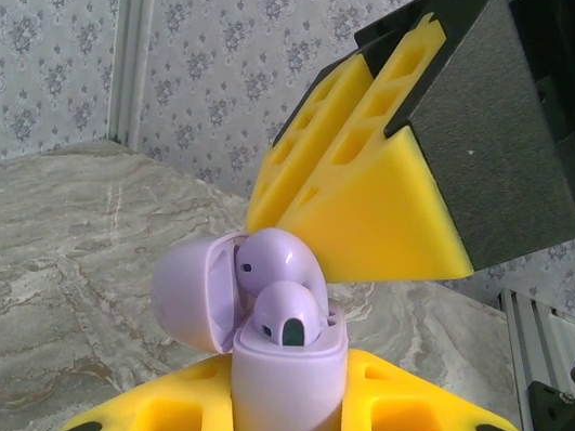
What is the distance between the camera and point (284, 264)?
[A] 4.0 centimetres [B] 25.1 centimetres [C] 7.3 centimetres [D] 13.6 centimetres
[C]
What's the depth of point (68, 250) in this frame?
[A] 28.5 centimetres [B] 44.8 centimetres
[B]
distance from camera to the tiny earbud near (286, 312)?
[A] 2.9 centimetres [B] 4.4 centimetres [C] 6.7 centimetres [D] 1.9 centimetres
[C]
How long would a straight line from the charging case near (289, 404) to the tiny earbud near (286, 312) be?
1.4 centimetres.
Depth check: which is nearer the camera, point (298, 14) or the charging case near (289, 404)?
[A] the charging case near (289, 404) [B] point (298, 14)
[A]
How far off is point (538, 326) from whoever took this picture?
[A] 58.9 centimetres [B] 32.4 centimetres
[A]
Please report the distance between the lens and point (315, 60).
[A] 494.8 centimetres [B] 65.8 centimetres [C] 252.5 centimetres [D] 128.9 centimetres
[B]
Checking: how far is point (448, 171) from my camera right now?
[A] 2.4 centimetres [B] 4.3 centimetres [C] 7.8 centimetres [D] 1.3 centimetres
[C]
